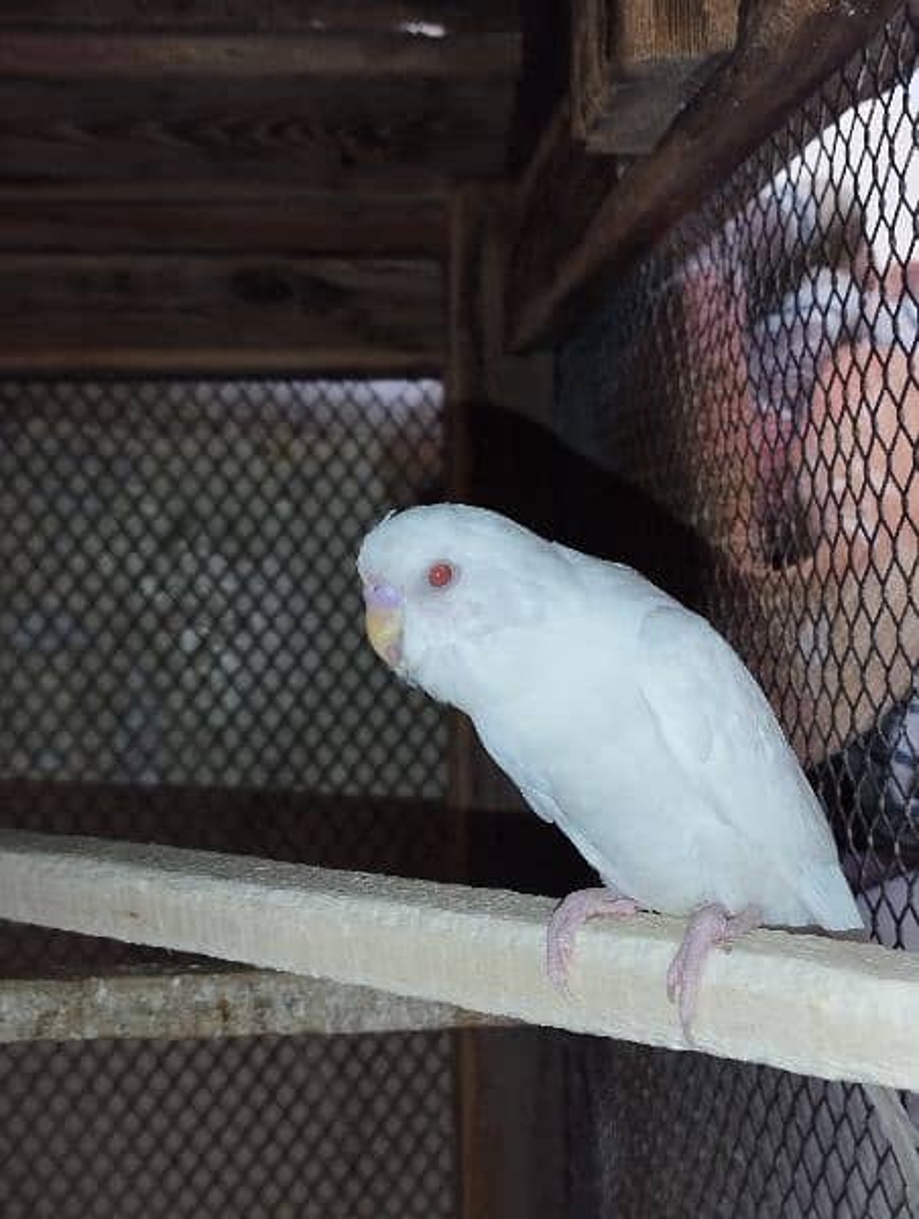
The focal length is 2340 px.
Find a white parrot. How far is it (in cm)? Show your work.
Pixel: (610, 728)
Edges: (395, 517), (826, 927)
Span in pixels = sqrt((826 - 395)^2 + (927 - 517)^2) = 595 px
True span ≈ 11.0 cm
Depth = focal length * true span / span in pixels = 2340 * 11.0 / 595 = 43.3 cm
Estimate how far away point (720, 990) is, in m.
0.33
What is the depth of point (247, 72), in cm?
51.5
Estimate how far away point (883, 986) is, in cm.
30.7
